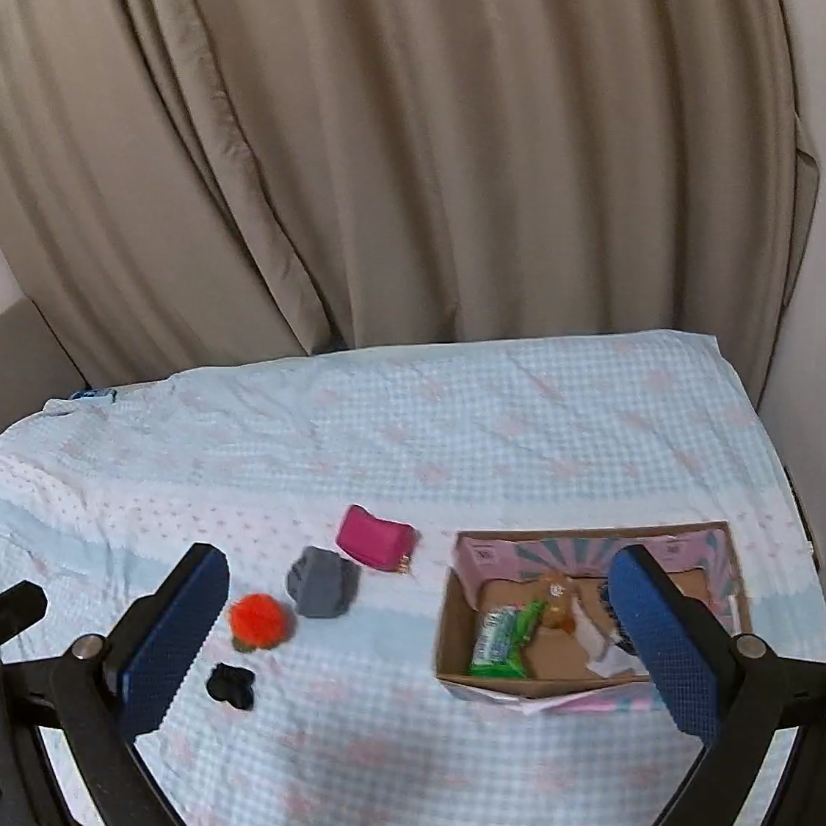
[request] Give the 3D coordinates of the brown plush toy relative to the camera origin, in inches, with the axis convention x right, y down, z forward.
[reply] (5.9, 7.0, 16.7)
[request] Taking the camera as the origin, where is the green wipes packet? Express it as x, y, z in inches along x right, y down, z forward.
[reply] (3.6, 8.3, 15.9)
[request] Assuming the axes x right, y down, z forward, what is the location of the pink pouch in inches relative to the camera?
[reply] (-1.6, 6.0, 20.8)
